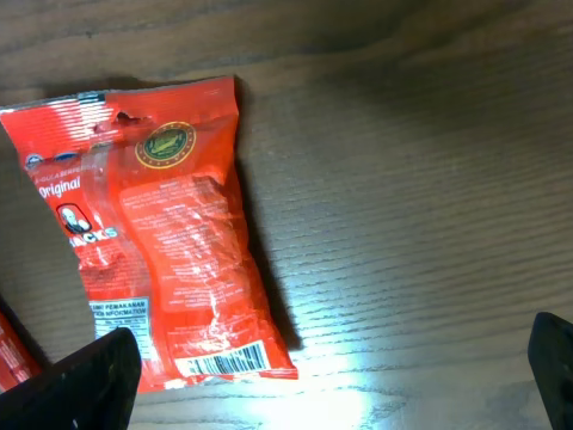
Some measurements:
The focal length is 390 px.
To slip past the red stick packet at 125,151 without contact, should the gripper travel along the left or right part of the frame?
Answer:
right
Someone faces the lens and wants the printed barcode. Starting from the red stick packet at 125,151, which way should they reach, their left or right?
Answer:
left
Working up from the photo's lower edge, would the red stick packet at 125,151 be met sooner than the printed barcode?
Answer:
no
